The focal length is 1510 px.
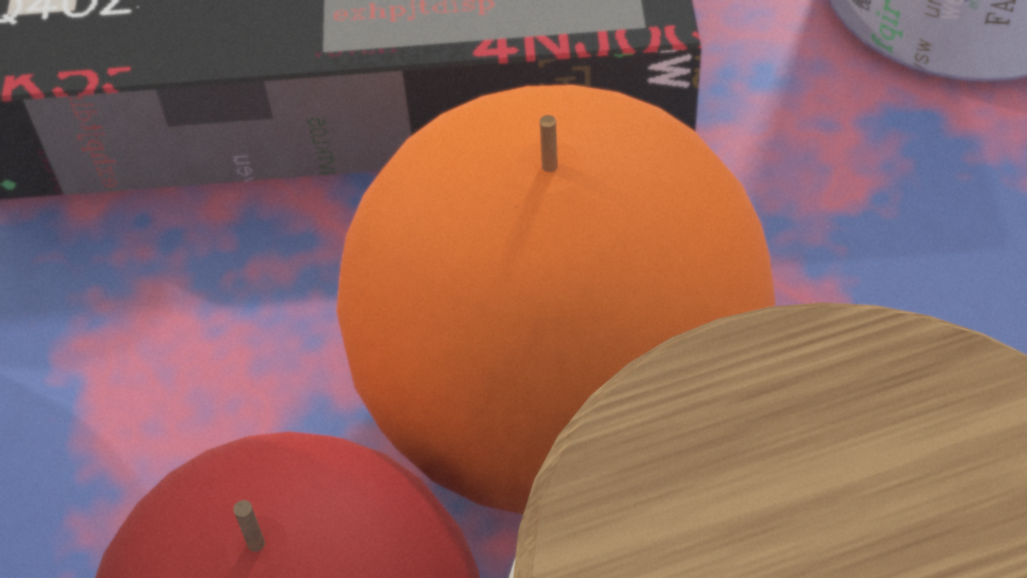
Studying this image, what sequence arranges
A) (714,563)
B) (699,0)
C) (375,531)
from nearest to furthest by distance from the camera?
(714,563)
(375,531)
(699,0)

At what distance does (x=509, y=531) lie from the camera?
27.3 cm

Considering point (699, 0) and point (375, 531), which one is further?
point (699, 0)

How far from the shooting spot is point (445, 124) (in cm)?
24.9

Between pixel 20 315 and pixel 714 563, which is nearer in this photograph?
pixel 714 563

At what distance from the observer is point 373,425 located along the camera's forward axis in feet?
0.946

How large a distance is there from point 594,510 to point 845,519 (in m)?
0.024

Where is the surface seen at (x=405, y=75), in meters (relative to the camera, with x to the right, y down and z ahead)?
(-0.022, -0.043, 0.304)

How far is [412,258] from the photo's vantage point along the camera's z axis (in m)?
0.233

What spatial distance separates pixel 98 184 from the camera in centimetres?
32.5

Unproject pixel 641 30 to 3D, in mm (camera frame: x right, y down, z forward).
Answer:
(26, -52, 306)

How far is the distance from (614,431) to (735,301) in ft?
0.301

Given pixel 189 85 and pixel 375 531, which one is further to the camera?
pixel 189 85

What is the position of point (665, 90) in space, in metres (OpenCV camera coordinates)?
(0.032, -0.041, 0.312)

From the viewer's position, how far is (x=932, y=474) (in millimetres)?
145

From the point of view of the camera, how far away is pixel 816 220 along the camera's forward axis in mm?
314

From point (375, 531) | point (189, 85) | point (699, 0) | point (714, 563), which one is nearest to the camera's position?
point (714, 563)

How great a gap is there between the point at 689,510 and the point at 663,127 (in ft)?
0.371

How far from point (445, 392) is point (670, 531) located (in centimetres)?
9.3

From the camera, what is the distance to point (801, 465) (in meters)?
0.146

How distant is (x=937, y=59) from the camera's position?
1.078 ft

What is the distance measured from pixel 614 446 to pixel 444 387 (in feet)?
0.282

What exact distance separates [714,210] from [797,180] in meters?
0.089
